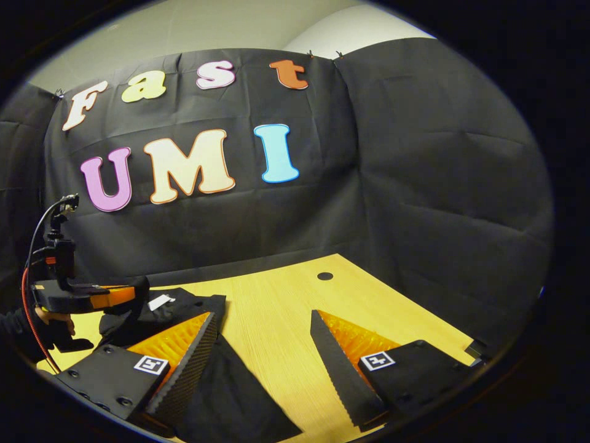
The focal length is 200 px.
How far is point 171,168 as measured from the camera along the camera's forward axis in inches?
26.87

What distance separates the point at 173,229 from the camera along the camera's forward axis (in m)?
0.731

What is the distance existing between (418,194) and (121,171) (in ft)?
4.137

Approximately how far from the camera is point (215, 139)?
0.732 metres

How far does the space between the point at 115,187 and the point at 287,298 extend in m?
0.839

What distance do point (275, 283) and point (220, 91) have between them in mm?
951

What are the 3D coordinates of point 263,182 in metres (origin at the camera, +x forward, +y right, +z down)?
(0.839, -0.126, -0.190)

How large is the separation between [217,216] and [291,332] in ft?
1.978

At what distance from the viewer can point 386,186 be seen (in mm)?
910

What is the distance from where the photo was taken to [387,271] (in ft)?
3.285

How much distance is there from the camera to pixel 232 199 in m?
0.803

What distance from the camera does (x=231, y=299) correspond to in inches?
20.51

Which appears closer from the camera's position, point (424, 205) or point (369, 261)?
point (424, 205)

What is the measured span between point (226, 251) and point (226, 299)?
1.177 ft

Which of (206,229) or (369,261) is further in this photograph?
(369,261)

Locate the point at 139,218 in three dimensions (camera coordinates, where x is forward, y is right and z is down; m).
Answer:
(0.662, -0.636, -0.031)

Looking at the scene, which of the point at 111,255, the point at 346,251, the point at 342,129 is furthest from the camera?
the point at 346,251

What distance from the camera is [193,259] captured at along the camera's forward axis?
2.589 ft

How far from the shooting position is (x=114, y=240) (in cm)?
61.7

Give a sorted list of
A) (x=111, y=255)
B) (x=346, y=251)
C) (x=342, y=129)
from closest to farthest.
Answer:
(x=111, y=255)
(x=342, y=129)
(x=346, y=251)

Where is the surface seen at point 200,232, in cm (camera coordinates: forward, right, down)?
(78.0, -39.1, 4.8)

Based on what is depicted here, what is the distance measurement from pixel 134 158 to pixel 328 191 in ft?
2.948

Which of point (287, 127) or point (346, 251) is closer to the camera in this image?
point (287, 127)
